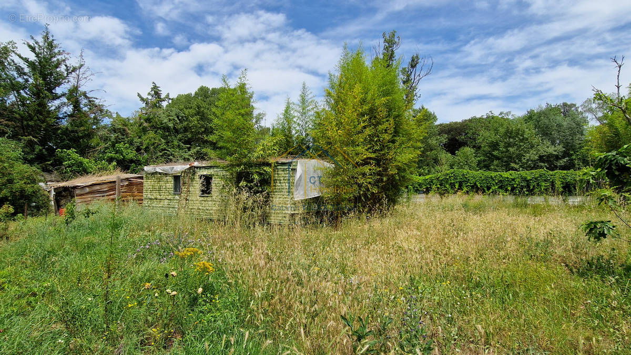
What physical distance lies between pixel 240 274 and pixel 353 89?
6356 mm

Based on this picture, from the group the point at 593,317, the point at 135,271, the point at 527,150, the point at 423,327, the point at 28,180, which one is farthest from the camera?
the point at 527,150

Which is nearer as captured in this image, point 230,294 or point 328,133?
point 230,294

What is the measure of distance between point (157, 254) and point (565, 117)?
43407 millimetres

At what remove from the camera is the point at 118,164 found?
690 inches

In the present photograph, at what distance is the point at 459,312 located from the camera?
2367 mm

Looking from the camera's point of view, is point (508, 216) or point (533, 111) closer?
point (508, 216)

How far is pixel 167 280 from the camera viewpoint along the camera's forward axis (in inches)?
105

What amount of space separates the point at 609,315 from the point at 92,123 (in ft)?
77.4

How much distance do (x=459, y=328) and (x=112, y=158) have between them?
66.2 ft

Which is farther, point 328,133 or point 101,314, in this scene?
point 328,133

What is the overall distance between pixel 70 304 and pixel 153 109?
2060cm

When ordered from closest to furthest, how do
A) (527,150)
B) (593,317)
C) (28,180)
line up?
(593,317), (28,180), (527,150)

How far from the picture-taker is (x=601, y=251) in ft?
12.0

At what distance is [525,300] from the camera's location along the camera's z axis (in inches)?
100

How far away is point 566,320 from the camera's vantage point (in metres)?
2.19

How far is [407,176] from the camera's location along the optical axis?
820 centimetres

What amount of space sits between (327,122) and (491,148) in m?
24.1

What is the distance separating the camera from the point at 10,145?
11.9m

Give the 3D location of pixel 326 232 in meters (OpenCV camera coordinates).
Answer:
(0.21, 1.03, 5.21)

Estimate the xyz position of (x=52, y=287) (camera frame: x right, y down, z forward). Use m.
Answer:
(-2.49, 1.04, 2.65)

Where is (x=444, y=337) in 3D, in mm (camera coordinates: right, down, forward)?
(892, 1108, 1930)

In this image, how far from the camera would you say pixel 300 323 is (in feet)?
6.26
